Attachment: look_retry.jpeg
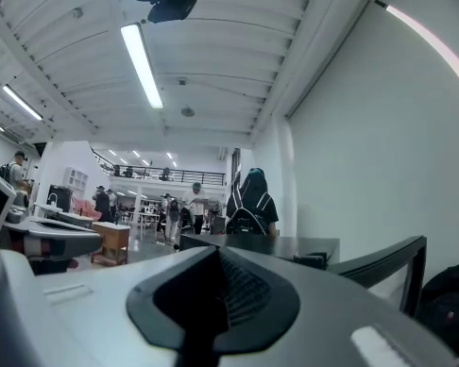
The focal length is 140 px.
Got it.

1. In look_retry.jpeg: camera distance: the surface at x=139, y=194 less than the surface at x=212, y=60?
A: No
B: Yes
A
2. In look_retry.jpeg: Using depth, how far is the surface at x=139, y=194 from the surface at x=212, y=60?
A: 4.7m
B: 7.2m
A
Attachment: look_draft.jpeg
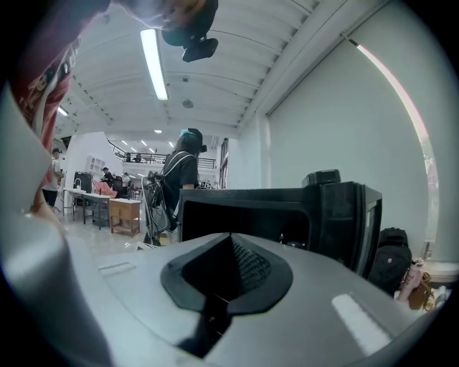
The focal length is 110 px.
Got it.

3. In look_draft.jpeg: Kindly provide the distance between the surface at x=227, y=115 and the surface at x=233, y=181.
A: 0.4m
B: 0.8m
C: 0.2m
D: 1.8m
D
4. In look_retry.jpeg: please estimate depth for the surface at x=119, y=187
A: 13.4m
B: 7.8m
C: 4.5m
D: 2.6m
C
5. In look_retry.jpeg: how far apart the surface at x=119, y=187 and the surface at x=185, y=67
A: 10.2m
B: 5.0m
B
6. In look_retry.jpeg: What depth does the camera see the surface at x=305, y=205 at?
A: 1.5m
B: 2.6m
A
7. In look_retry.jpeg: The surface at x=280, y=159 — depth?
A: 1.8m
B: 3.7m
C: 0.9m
A
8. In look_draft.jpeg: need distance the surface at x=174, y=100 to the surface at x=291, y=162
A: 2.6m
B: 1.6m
A
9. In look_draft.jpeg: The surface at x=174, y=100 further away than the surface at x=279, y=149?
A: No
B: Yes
B
